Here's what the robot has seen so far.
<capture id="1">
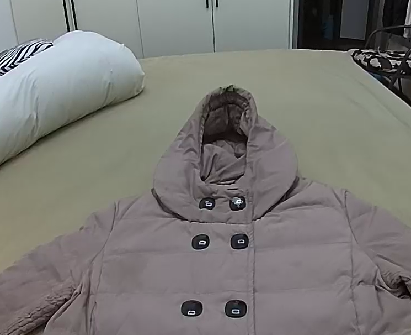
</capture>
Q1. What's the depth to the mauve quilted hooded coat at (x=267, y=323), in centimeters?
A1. 32.2cm or so.

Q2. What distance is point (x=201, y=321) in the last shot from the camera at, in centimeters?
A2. About 33.7cm from the camera.

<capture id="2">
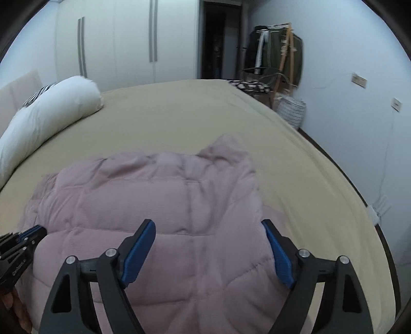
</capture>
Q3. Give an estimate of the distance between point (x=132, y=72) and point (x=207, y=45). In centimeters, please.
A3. 244.7cm

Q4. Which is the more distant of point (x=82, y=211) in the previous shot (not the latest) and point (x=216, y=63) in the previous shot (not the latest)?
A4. Probably point (x=216, y=63) in the previous shot (not the latest).

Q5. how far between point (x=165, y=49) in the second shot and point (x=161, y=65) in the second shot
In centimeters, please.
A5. They're about 21.8cm apart.

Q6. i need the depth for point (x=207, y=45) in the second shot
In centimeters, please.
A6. 279.7cm from the camera.

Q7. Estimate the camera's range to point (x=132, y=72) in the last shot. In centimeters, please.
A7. Its depth is about 151.3cm.

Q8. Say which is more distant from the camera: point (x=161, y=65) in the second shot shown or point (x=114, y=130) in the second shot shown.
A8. The more distant is point (x=161, y=65) in the second shot shown.

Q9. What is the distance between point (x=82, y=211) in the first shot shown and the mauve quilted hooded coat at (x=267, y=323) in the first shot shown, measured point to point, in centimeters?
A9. Around 40.8cm.

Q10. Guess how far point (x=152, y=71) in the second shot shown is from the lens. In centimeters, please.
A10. Close to 156.9cm.

